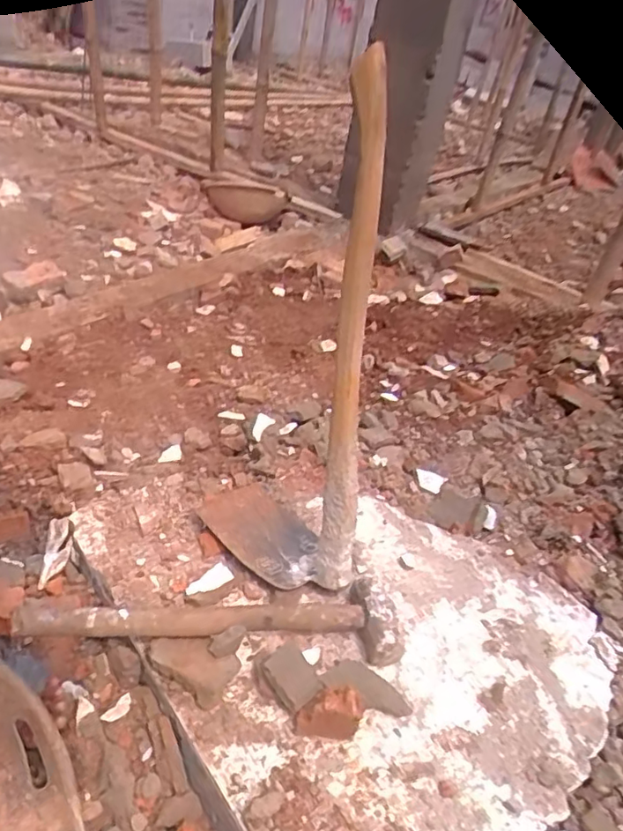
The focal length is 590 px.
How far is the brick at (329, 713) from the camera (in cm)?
73.6
